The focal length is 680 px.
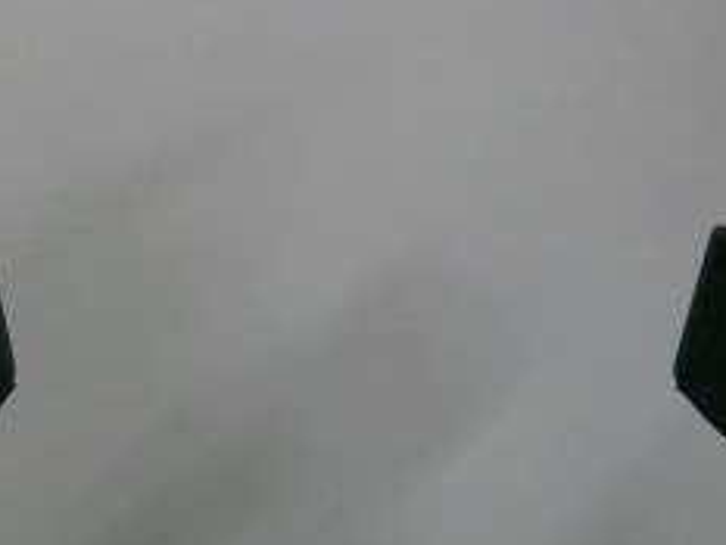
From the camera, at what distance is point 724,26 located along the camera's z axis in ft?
0.831

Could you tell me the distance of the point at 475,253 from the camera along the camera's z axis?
190 mm

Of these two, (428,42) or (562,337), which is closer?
(562,337)

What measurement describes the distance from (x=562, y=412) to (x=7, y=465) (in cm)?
13.2

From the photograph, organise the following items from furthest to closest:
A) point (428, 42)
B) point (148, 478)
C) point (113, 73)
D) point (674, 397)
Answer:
point (428, 42), point (113, 73), point (674, 397), point (148, 478)

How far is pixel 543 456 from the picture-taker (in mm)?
165

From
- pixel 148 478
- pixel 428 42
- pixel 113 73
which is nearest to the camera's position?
pixel 148 478

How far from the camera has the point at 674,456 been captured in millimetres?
170

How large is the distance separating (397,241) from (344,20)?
0.279ft

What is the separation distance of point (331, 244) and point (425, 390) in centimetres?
4.7

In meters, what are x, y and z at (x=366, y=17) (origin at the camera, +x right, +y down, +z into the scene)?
(0.000, -0.084, 0.228)

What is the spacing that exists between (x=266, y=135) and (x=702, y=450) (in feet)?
0.469

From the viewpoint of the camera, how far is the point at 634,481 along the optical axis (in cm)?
16.5

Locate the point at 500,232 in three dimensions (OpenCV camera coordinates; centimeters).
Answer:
(3.8, -1.1, 19.5)

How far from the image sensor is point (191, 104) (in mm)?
200

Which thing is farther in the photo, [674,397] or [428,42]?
[428,42]

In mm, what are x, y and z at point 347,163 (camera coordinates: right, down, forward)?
(-5, -31, 198)

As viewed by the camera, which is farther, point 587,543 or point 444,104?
point 444,104

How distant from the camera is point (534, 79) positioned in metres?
0.226

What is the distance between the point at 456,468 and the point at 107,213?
0.111 meters

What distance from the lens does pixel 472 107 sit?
216 mm

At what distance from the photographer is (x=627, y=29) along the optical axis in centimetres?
24.5
